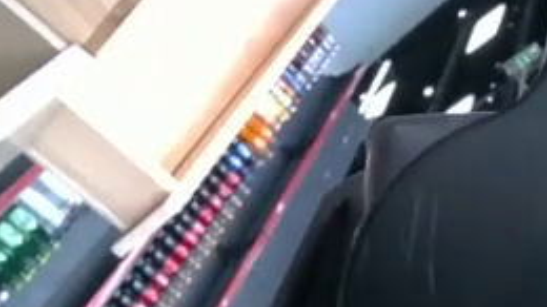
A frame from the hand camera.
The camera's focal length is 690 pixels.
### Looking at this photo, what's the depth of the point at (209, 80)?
That's 1.087 m.

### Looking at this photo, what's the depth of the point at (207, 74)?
That's 1.093 m.

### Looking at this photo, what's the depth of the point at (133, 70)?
That's 1.013 m.

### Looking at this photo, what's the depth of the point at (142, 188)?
That's 0.918 m.

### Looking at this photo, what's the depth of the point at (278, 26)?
That's 1.276 m.

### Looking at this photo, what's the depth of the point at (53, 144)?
That's 0.925 m.

